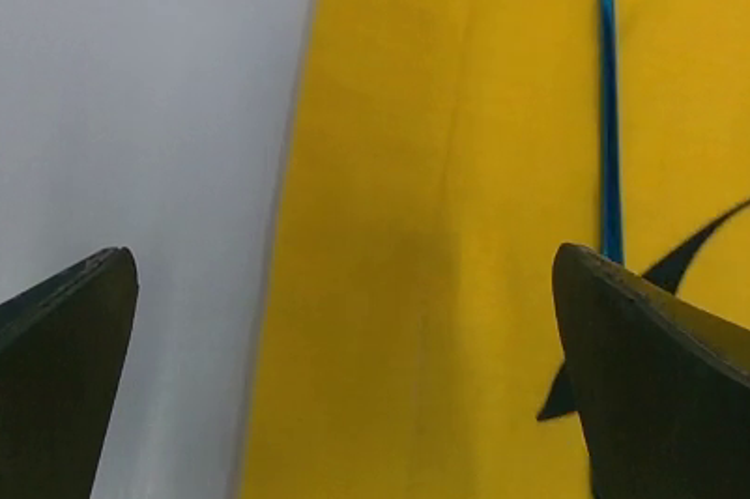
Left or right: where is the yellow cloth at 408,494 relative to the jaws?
right

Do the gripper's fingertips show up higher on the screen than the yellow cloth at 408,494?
yes

